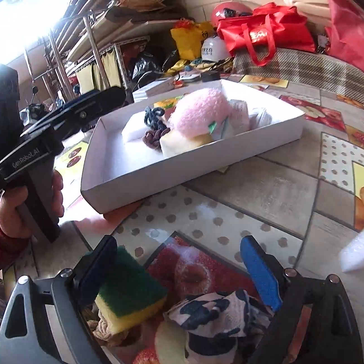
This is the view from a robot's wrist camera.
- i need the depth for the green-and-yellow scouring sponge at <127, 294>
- It's 8.8 centimetres away.
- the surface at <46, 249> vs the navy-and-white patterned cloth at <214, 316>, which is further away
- My answer is the surface at <46, 249>.
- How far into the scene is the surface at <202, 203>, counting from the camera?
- I'd say 16.8 centimetres.
